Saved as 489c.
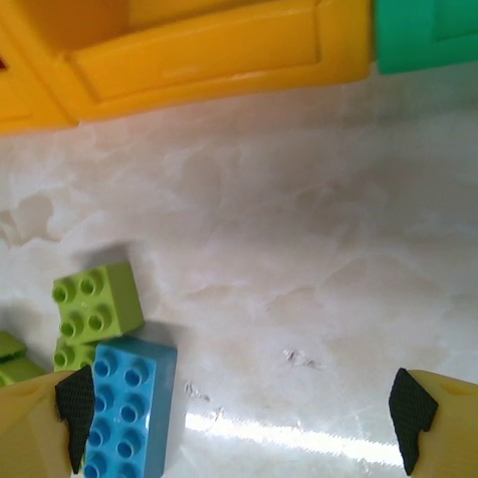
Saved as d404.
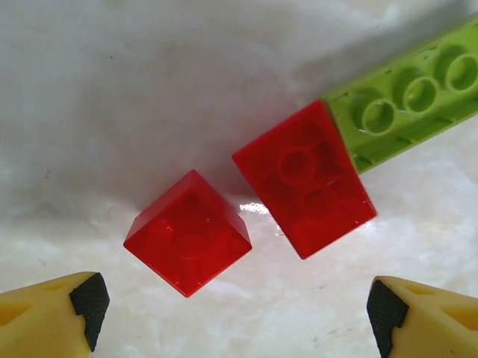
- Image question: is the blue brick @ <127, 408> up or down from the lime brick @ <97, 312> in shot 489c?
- Down
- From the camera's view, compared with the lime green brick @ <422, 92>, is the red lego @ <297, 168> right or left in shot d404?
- Left
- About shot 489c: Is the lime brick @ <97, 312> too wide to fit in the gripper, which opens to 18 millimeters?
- Yes
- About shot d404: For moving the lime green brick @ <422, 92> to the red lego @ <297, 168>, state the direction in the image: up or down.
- Down
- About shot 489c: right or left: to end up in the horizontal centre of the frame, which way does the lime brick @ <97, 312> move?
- Right
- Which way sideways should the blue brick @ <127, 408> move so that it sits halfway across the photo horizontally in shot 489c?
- Right
